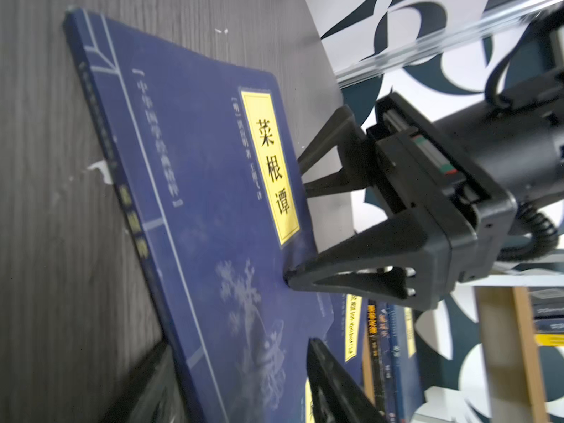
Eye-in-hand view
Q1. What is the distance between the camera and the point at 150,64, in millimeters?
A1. The point at 150,64 sits about 86 mm away.

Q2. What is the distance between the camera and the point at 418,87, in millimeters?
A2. The point at 418,87 sits about 640 mm away.

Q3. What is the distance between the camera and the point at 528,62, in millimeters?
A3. The point at 528,62 sits about 573 mm away.

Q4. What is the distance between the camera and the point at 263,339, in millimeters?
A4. The point at 263,339 sits about 123 mm away.

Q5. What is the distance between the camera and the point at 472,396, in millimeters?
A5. The point at 472,396 sits about 568 mm away.

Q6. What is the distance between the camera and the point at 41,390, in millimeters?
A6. The point at 41,390 sits about 53 mm away.

